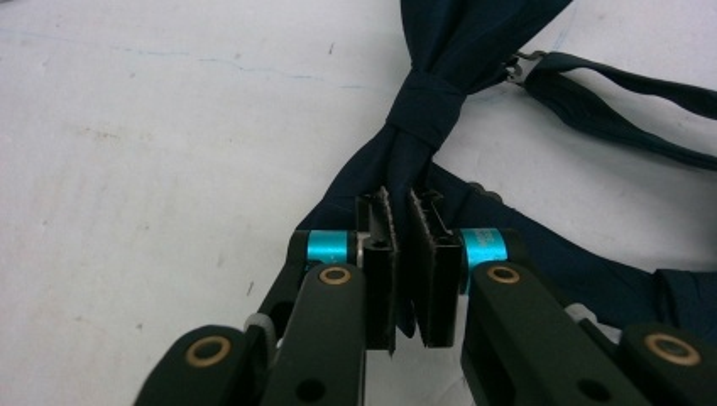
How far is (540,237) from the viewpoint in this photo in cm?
9.7

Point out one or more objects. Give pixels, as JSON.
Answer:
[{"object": "dark navy fabric bow tie", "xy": [428, 102]}]

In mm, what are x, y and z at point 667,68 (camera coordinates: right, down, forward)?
(91, -39, 107)

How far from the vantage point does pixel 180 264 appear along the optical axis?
0.131 metres

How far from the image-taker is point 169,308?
0.420 feet

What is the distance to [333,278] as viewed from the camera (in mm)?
72

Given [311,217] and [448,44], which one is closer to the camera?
[448,44]

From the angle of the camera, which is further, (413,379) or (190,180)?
(190,180)

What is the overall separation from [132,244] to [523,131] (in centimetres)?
14.3

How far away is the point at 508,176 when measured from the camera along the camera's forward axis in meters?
0.111

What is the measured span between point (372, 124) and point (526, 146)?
0.161 feet

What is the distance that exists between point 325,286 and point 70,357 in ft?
0.415

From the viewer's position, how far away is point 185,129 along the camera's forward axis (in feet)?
0.466

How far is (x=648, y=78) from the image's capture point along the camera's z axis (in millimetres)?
104

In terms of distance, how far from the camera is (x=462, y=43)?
0.281 ft

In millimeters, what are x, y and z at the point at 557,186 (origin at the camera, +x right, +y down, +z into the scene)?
(59, -5, 108)

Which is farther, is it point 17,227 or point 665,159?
point 17,227

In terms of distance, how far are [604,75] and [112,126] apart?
180 mm
